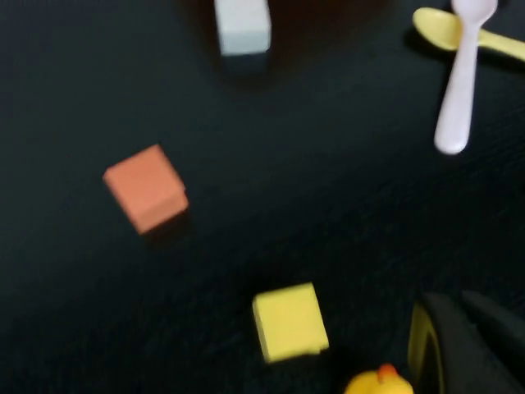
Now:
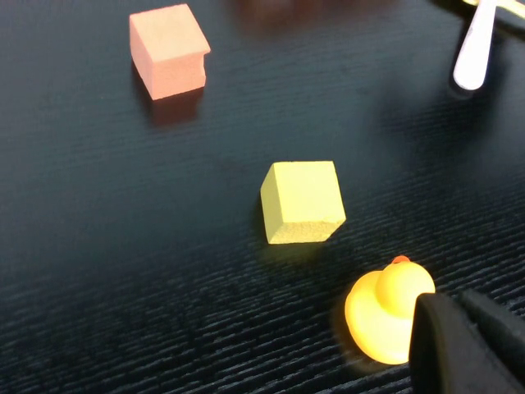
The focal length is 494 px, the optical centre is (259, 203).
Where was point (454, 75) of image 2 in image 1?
[435, 141]
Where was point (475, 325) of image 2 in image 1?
on the gripper
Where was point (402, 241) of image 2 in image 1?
[393, 333]
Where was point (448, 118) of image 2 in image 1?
[432, 189]
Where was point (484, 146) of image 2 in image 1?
[470, 213]
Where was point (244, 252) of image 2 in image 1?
[243, 372]
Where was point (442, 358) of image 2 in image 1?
on the gripper
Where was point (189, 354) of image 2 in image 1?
out of view
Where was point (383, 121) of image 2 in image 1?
[366, 205]
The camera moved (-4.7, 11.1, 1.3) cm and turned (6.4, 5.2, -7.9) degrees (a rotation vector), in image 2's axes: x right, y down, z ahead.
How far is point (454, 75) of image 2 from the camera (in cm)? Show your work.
Match in image 1: (435, 141)
Lens distortion: small
Without the rotation = (435, 141) rotated by (-6.4, -5.2, 7.9) degrees = (388, 218)
Shift in y = 218 - 75 = 143 px
Pixels from centre = 218 - 203 = 15 px
Depth = (focal length * move down - pixels from centre * move ahead) / shift = (494 * 11.1 - 15 * 1.3) / 143 = (5483.4 - 19.5) / 143 = 5463.9 / 143 = 38.2 cm
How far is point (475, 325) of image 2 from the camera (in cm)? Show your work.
Match in image 1: it moves with the camera, so can't triangulate
Estimated depth ≈ 9.4 cm
